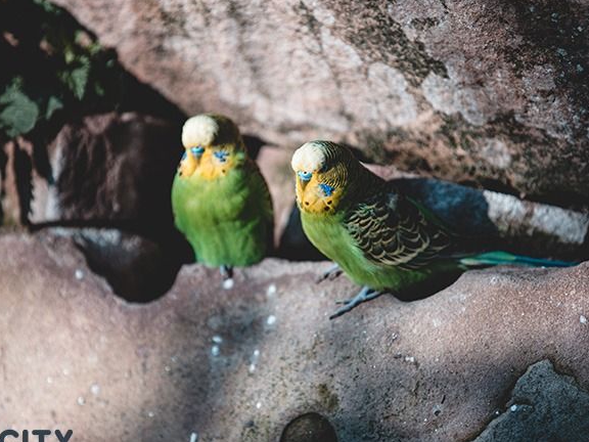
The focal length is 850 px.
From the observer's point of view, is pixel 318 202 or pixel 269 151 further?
pixel 269 151

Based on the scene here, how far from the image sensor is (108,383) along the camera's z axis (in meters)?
3.34

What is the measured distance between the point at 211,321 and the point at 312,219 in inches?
26.0

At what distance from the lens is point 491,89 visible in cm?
314

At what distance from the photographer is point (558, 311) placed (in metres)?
2.80

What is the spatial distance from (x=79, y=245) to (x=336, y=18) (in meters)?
1.45

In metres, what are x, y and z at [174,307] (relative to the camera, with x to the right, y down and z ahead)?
(-0.49, 0.35, 3.45)

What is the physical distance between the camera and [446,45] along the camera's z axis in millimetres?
3078

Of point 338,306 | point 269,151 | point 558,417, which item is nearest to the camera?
point 558,417

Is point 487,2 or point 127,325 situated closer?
point 487,2

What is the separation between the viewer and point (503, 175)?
11.3ft

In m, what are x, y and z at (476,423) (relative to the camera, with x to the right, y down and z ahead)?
(0.59, 0.66, 2.76)

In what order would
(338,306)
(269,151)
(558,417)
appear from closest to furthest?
(558,417) < (338,306) < (269,151)

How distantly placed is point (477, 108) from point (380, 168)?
565 mm

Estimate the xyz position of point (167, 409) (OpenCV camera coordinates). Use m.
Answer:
(-0.49, 0.72, 3.24)

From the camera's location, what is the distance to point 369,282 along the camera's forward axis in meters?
3.18

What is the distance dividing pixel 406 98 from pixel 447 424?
131 centimetres

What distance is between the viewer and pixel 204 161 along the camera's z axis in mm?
3333

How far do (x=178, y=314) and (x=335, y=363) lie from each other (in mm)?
727

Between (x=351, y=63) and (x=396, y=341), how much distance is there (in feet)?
3.74

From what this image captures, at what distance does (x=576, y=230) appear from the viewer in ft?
10.9

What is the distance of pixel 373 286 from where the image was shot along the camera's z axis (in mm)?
3203
